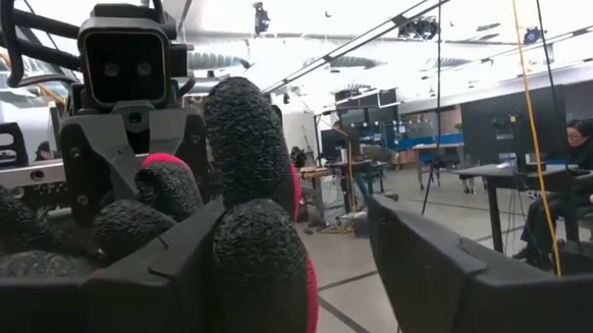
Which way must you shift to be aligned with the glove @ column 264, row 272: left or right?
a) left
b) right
a)
